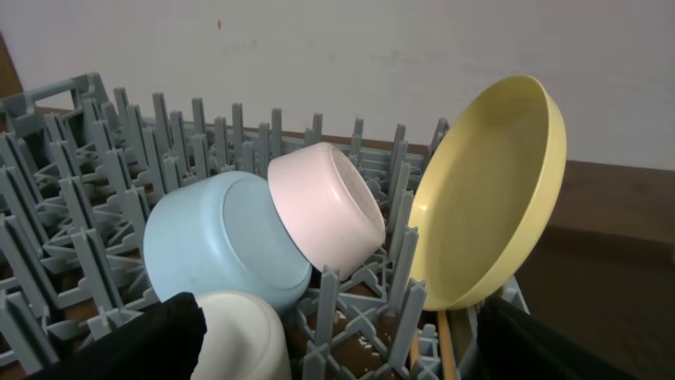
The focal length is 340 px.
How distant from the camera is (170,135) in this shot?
1.588 feet

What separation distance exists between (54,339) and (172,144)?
0.307 m

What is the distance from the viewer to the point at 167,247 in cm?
19.3

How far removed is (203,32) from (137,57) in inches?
4.79

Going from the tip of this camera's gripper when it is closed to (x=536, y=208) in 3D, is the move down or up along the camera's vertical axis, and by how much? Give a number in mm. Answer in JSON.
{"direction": "up", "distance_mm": 24}

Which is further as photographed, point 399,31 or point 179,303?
point 399,31

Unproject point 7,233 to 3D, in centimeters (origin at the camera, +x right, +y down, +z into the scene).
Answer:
(-21.4, 2.8, 21.9)

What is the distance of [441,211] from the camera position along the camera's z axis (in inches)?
12.85

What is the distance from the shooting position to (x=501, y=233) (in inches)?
8.98

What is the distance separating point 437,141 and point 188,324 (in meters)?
0.392

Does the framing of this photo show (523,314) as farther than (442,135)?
No

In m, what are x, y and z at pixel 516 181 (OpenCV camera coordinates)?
(0.122, -0.007, 0.236)

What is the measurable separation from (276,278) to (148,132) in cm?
27.8

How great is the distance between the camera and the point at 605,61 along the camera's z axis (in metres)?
0.541

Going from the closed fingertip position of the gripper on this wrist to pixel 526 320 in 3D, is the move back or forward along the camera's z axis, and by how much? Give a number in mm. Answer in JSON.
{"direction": "back", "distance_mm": 19}

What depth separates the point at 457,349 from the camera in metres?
0.249

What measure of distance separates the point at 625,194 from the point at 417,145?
0.335m

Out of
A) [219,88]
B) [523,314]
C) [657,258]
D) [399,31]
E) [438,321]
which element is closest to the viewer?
[523,314]

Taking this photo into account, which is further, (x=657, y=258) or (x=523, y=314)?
(x=657, y=258)

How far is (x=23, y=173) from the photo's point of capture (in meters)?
0.339

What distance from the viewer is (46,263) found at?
281 millimetres

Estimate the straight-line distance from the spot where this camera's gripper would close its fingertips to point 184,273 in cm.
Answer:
12.8

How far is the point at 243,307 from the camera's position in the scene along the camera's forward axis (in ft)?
0.515

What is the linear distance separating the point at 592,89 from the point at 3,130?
0.818 metres

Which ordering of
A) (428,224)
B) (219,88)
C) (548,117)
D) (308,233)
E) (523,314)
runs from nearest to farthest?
1. (523,314)
2. (548,117)
3. (308,233)
4. (428,224)
5. (219,88)

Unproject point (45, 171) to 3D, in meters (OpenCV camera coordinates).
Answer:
(-0.356, -0.023, 0.410)

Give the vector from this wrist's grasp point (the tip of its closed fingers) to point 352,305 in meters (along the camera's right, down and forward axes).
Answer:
(0.011, 0.058, 0.178)
